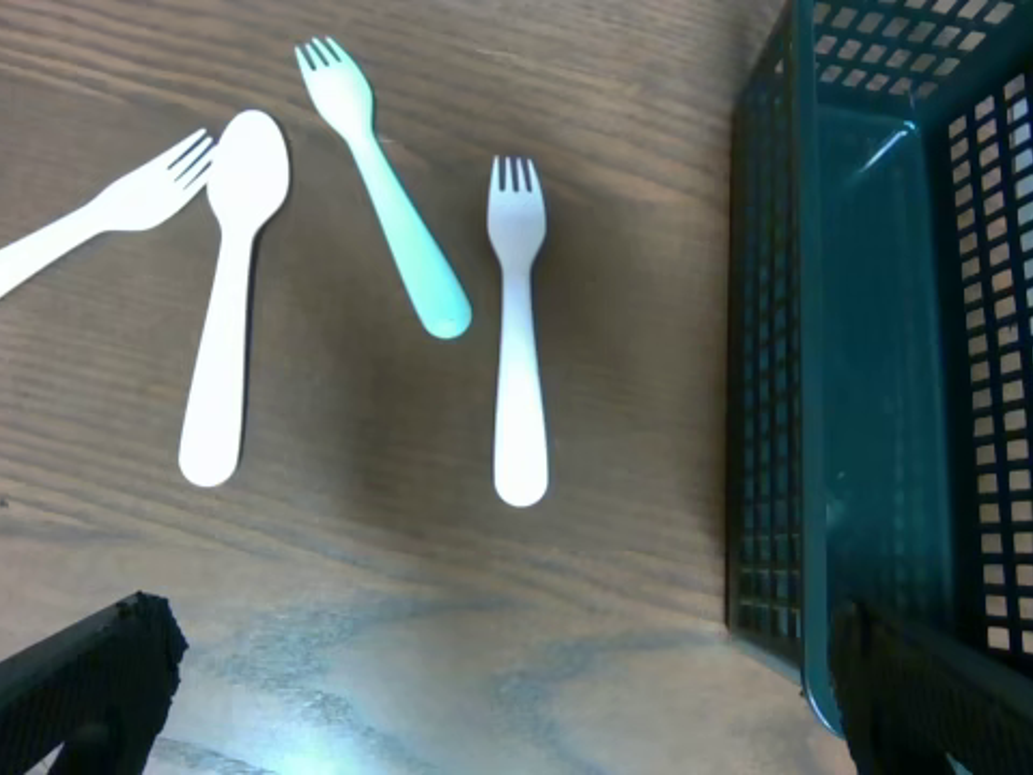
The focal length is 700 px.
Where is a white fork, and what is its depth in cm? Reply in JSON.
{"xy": [517, 214], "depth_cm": 31.5}
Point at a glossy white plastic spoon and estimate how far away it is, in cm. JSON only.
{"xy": [248, 179], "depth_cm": 30.3}
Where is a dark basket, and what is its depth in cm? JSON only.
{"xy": [947, 476], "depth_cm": 31.0}
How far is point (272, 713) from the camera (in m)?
0.259
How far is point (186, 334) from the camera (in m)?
0.288
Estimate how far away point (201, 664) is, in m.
0.260
